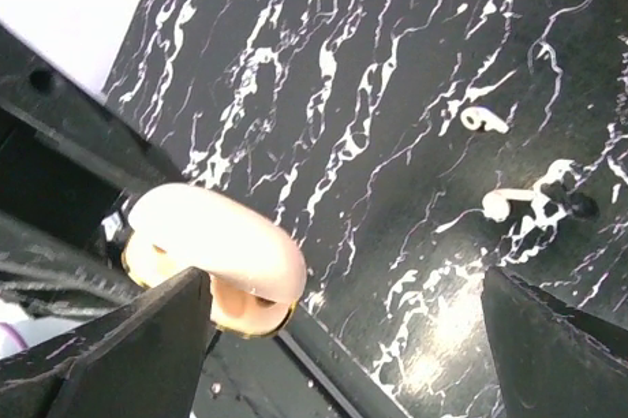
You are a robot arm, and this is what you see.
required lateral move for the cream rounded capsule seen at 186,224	left
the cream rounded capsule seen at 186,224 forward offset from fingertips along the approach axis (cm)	0.6
